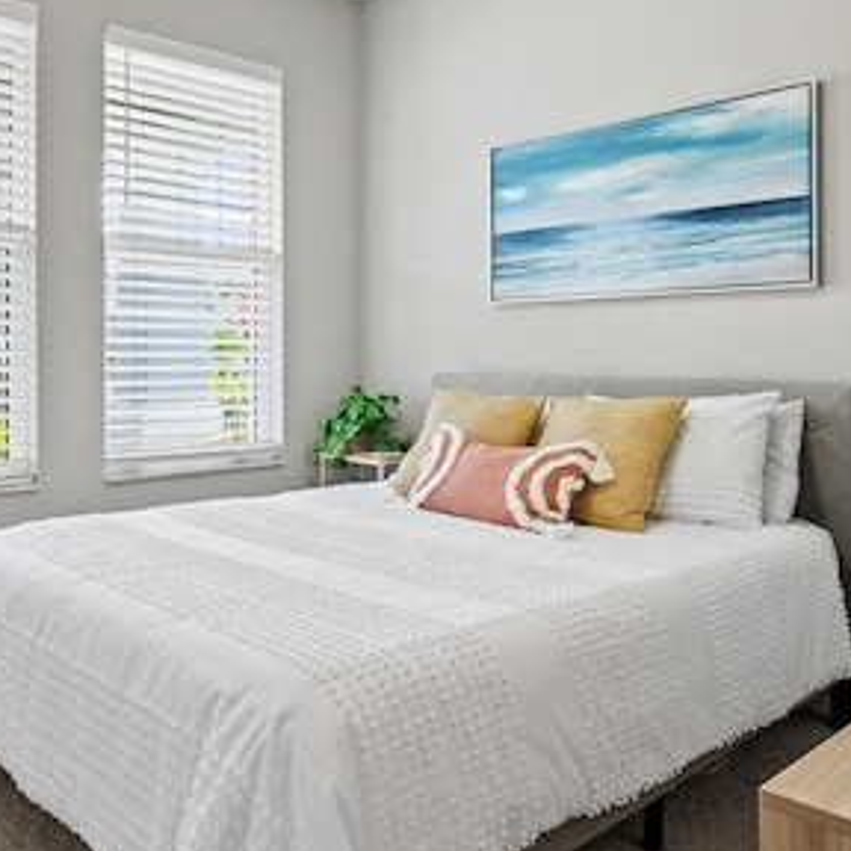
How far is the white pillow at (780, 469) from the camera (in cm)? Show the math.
Edge pixels: (788, 400), (778, 525)
Actual size: about 37.0 cm
Apparent size = sqrt((788 - 778)^2 + (525 - 400)^2) = 125 px
Focal length: about 940 px
Depth = focal length * actual size / apparent size = 940 * 37.0 / 125 = 278.2 cm
